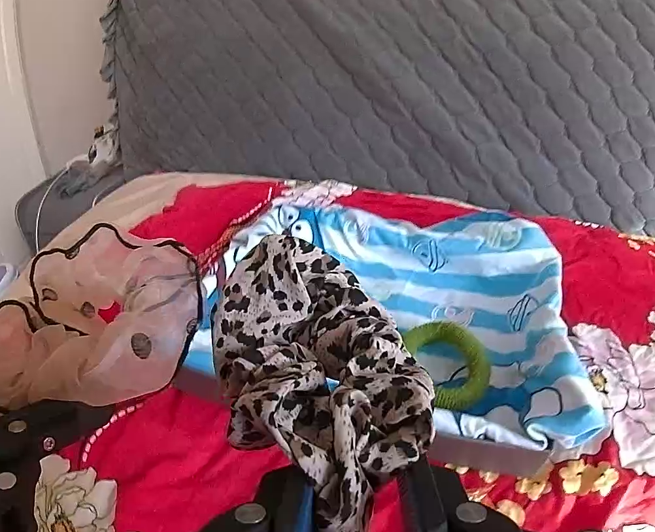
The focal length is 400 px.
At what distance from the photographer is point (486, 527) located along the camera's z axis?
0.061 meters

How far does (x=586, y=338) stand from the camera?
304mm

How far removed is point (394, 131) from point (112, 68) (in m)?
0.639

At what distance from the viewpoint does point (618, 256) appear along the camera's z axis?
38.4 centimetres

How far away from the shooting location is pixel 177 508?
22.3 cm

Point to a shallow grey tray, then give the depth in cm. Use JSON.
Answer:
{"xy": [491, 455], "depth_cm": 21.3}

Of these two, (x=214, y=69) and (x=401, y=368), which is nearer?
(x=401, y=368)

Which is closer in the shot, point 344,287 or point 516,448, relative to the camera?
point 344,287

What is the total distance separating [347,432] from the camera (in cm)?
8.7

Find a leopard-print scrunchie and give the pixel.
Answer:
(314, 360)

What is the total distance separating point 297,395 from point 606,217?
2.026ft

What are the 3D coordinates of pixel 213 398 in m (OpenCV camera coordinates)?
(-0.092, 0.101, 0.295)

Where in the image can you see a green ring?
(448, 363)

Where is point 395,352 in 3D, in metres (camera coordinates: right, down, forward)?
(0.020, 0.025, 0.113)

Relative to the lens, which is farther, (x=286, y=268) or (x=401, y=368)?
(x=286, y=268)

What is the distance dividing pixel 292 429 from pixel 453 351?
24.4 cm

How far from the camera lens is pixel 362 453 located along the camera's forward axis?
0.283 feet

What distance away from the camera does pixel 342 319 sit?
0.423ft

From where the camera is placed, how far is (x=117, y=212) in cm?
62.4
